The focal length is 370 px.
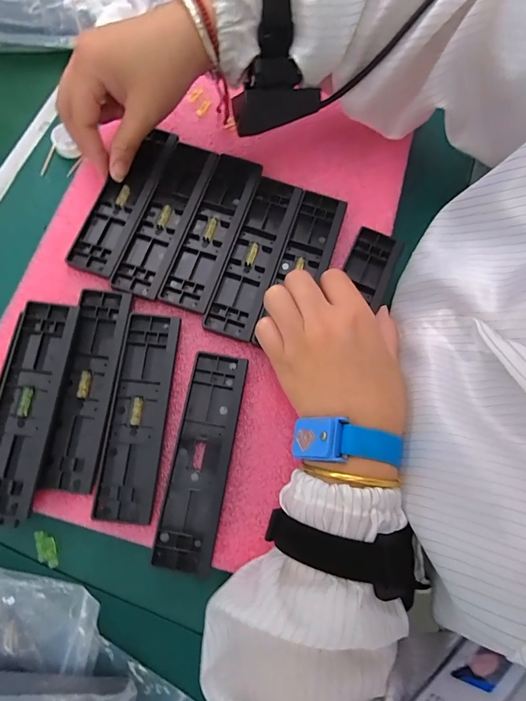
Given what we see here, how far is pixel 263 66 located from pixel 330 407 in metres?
0.268

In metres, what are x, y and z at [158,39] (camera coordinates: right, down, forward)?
(-0.078, -0.226, 0.289)

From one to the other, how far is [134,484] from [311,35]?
1.178 feet

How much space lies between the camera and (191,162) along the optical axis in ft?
1.195

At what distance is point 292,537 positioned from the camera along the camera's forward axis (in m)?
0.223

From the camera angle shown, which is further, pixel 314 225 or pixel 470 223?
pixel 314 225

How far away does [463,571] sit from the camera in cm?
17.8

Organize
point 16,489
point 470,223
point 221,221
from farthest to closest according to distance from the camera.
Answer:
point 221,221
point 470,223
point 16,489

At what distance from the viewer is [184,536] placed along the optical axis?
24.9cm

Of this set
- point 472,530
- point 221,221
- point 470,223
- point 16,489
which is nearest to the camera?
point 472,530

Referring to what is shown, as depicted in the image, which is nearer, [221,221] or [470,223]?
[470,223]

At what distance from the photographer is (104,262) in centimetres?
31.9

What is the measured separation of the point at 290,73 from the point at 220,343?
22.3cm

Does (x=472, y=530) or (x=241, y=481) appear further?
(x=241, y=481)

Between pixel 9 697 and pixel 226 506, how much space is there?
0.178 m

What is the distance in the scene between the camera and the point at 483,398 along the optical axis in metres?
0.235

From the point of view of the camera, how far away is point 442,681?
0.614 feet

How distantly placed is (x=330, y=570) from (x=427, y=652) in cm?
9.6

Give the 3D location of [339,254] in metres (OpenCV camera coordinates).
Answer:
(0.067, -0.085, 0.349)

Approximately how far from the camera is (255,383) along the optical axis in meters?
0.298

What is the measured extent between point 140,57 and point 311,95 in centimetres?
13.7

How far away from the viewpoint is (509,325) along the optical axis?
0.232 meters

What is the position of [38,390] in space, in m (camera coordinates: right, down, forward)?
(-0.170, 0.031, 0.270)
